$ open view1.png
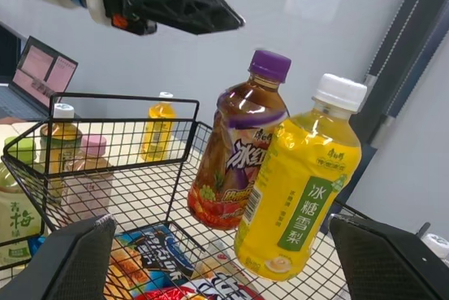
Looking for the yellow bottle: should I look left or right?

right

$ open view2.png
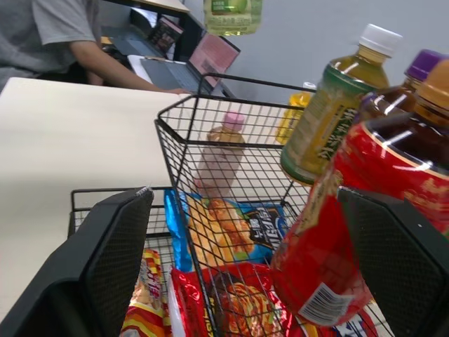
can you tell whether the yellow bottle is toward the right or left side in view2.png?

right

